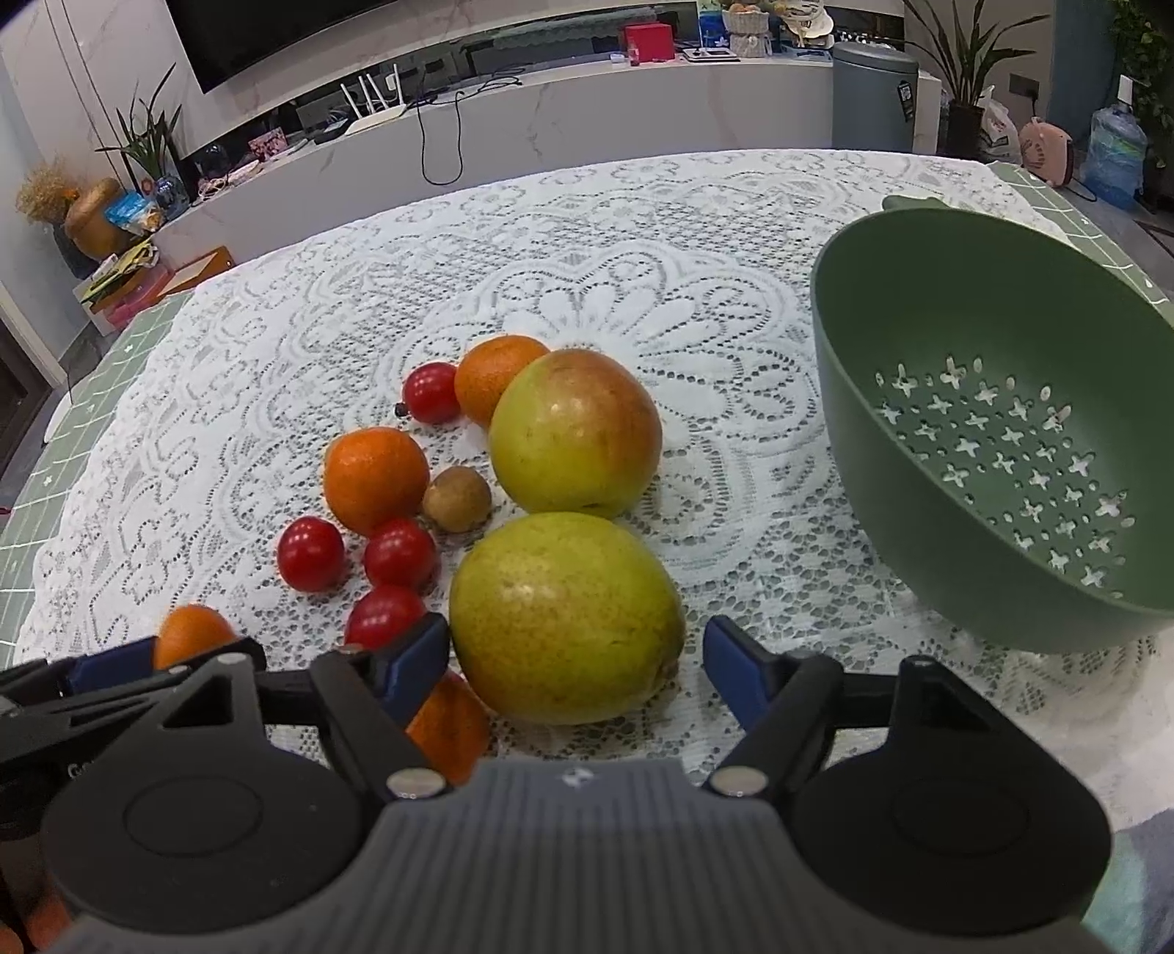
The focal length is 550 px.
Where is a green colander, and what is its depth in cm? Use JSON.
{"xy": [996, 379], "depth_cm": 21.7}
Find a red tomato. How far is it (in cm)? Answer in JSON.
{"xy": [312, 555], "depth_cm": 20.9}
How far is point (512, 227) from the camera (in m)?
0.397
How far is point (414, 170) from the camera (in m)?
1.438
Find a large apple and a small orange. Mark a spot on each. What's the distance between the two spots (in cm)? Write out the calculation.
Large apple: at (577, 425), depth ~ 18.1 cm
Small orange: at (495, 362), depth ~ 23.4 cm
Offset in the image plane ~ 5.0 cm
Depth offset = 23.4 - 18.1 = 5.3 cm
Total distance = sqrt(offset in the image plane**2 + depth offset**2) = sqrt(5.0**2 + 5.3**2) = 7.3 cm
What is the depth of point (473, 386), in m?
0.236
